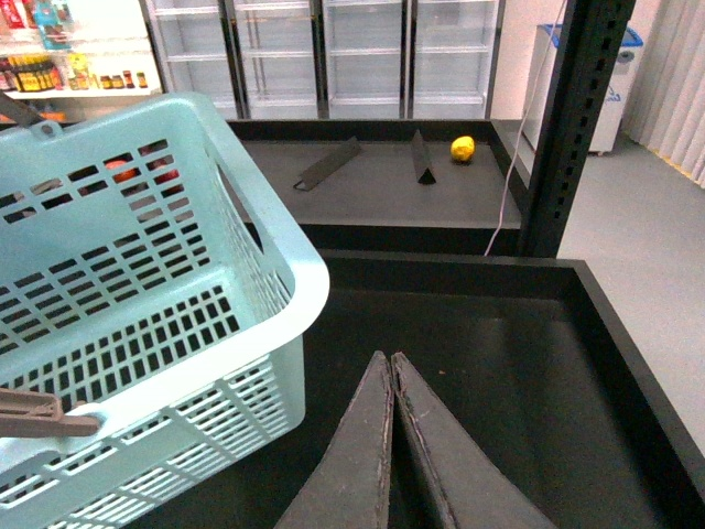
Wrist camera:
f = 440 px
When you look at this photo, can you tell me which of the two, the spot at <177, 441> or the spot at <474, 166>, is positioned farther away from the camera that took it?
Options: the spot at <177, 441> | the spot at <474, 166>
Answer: the spot at <474, 166>
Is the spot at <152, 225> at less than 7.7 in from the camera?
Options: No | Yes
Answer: No
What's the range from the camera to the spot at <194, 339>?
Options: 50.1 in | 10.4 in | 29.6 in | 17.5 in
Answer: 17.5 in
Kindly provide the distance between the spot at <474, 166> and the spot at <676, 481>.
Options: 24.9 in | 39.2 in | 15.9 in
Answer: 39.2 in
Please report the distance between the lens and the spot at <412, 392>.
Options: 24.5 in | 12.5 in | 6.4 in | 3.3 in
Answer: 3.3 in
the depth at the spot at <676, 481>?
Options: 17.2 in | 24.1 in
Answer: 17.2 in
